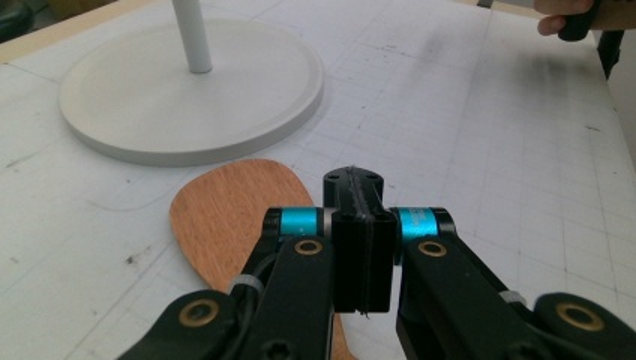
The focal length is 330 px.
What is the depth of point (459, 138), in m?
0.25
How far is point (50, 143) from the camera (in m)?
0.22
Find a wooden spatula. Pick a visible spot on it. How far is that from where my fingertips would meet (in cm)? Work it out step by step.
Where the fingertips would meet: pixel (345, 201), depth ≈ 11.4 cm
Wooden spatula: pixel (221, 204), depth ≈ 18.3 cm
Forward = object depth - fingertip depth = 18.3 - 11.4 = 6.9 cm
Right of the fingertips ≈ -6.4 cm
Down from the fingertips ≈ 0.6 cm
Total distance = √(forward² + right² + down²) = √(6.9² + (-6.4)² + 0.6²) = 9.4 cm
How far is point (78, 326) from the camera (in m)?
0.14
